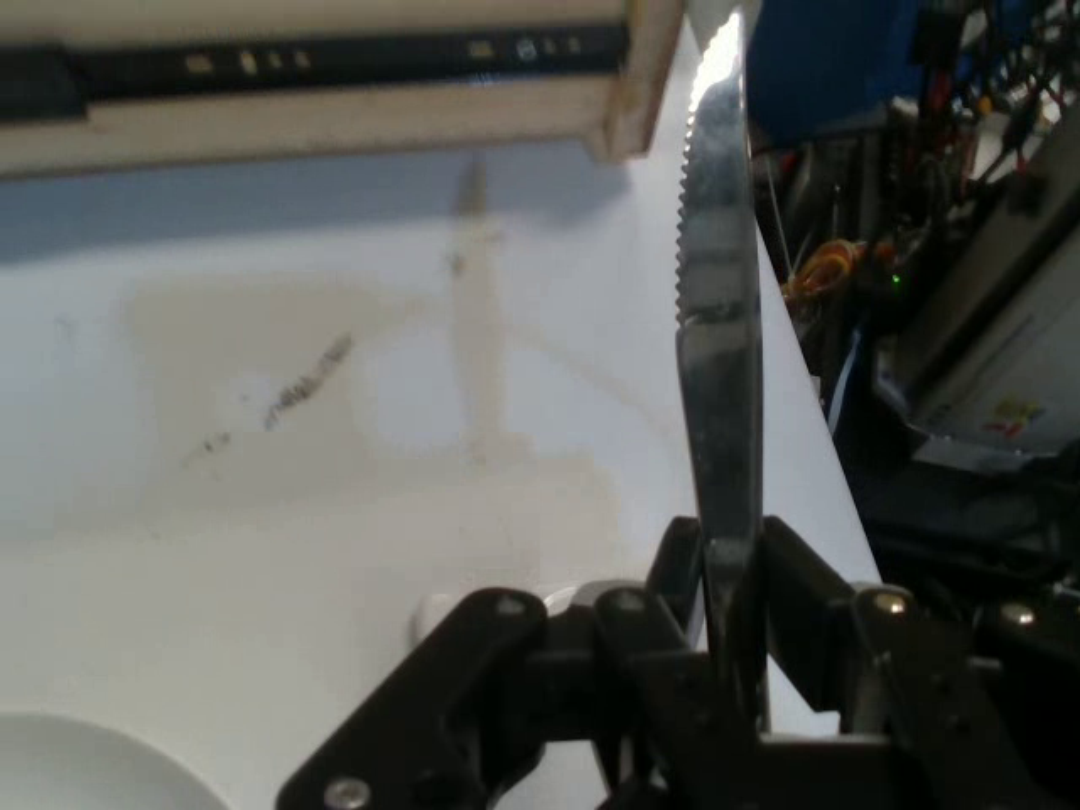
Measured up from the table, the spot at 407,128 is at 3 centimeters.
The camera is 33 centimeters above the table.
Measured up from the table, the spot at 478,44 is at 7 centimeters.
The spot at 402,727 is 21 centimeters above the table.
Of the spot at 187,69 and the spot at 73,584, the spot at 187,69 is higher.
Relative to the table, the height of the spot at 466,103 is 5 centimeters.
